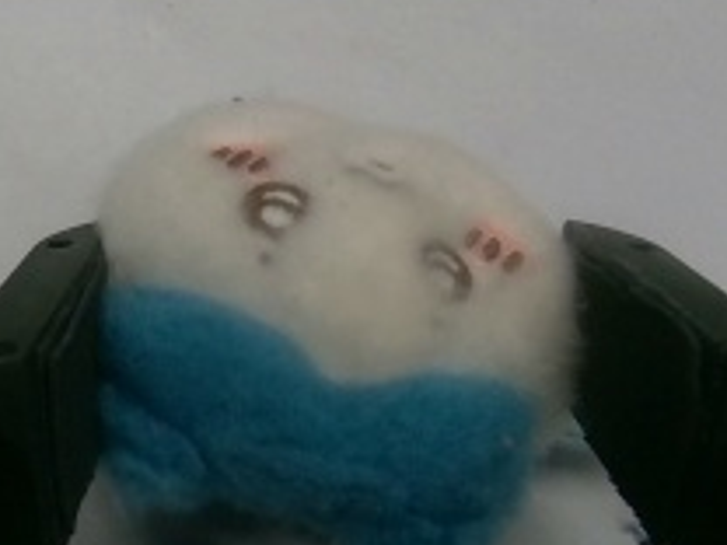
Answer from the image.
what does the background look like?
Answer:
It's a plain, pale greyish-white surface.
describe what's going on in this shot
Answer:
A white plush toy with a drawn-on face, pink cheeks and a blue fuzzy section sits between two dark gripper fingers. The face appears upside down, with the blue part toward the bottom of the frame. The background is a plain pale surface.
Check: the small plush toy at (326, 309) nearer than 40mm to camera? Reply YES or NO.
Answer:
NO
Tell which is farther away: the point at (480, 57) or the point at (64, 47).
Answer:
The point at (480, 57)
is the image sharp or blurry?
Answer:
Blurry, soft focus
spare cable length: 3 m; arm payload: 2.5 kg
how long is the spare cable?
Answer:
The spare cable is 3 m long.
Please tell me the depth of the point at (543, 43) as seen from the camera. A rough figure will do.
Answer:
Approximately 179mm
Under 85mm from the camera, the point at (571, 47)? Reply YES or NO.
Answer:
NO
